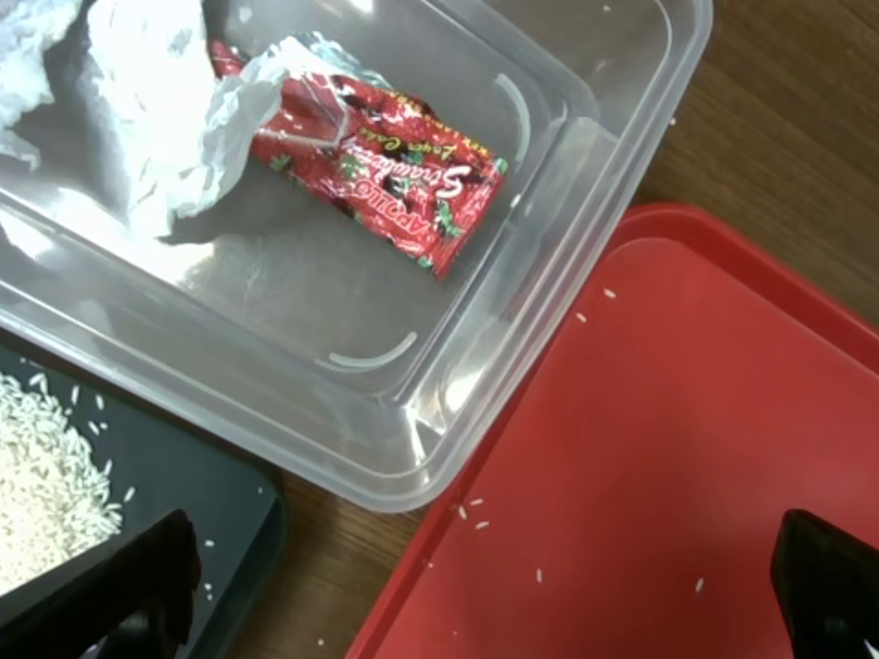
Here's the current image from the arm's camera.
Suppose the image is mirrored top-to-bottom; is the rice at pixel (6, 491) then positioned higher in it than the red wrapper? Format: JSON Answer: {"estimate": "yes"}
If the robot's rightward approach in the camera view was meant to end in line with the red wrapper, which error did it make, stopped short or overshot? Format: JSON Answer: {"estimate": "overshot"}
Would the part of the red tray at pixel (718, 405) be in the half of this photo touching the neighbouring image if the neighbour went on the left? Format: JSON Answer: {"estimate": "no"}
After rotating the image a quarter turn to the left, would the red wrapper sit above or below the rice? Format: JSON Answer: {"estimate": "above"}
If someone crossed the rice over to the gripper's opposite side, would it move right or left as seen by the camera? Format: JSON Answer: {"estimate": "right"}
